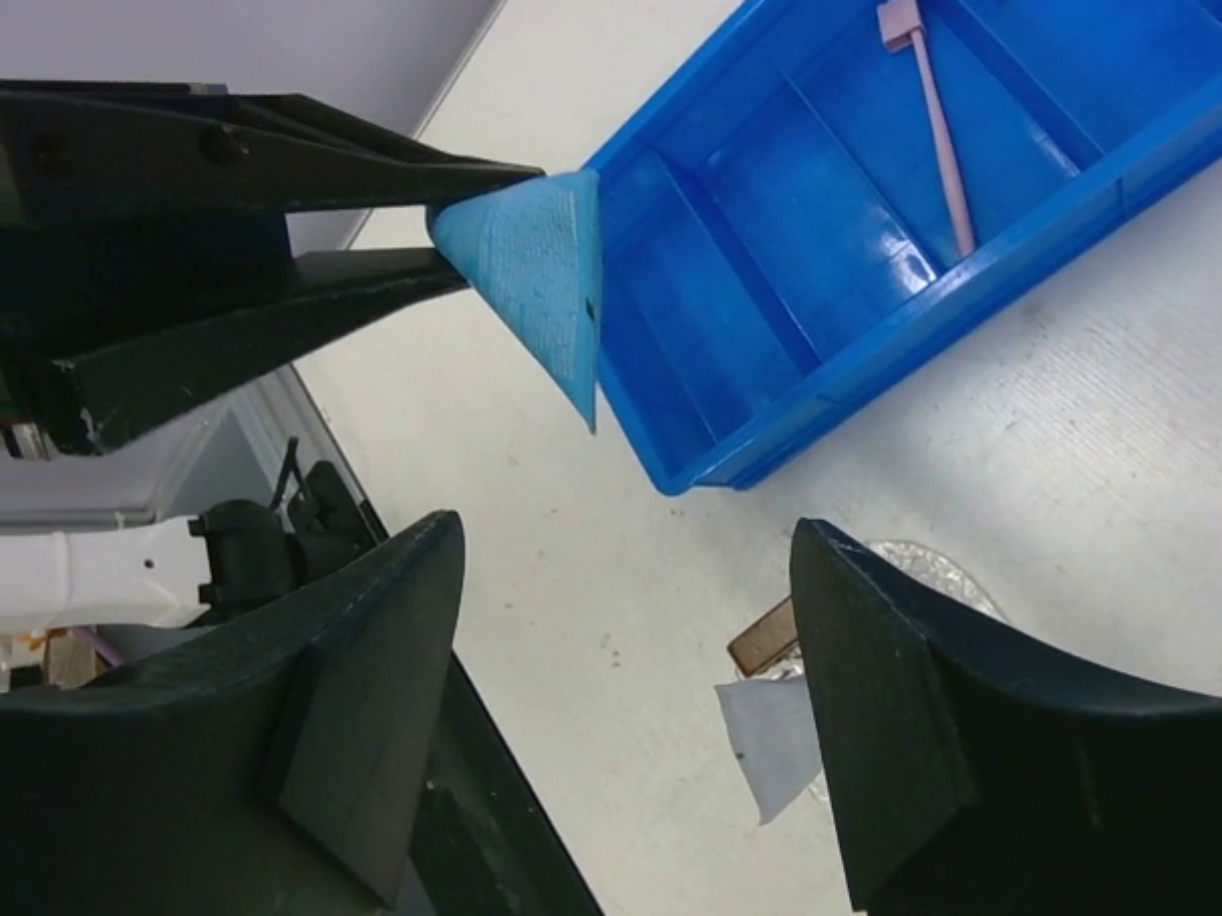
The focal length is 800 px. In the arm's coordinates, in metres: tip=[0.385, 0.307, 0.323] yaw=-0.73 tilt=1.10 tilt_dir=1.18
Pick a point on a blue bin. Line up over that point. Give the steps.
Blue bin: at (786, 272)
Spot straight below the gripper: (961, 536)
Gap right in the image ≈ -0.092 m
Gap up in the image ≈ 0.157 m
Image right, in the arm's axes = (cos(yaw), sin(yaw)) = (cos(-0.73), sin(-0.73)) = (0.745, -0.667)
Image up, in the arm's axes = (-sin(yaw), cos(yaw)) = (0.667, 0.745)
Move = gap right · image right + gap up · image up = -0.092 · (0.745, -0.667) + 0.157 · (0.667, 0.745) = (0.036, 0.178) m
Target = tip + move = (0.385, 0.307) + (0.036, 0.178) = (0.421, 0.485) m
Distance to move = √(0.036² + 0.178²) = 0.182 m
Lined up before moving (within 0.02 m)? 0.182 ≥ 0.02, so no
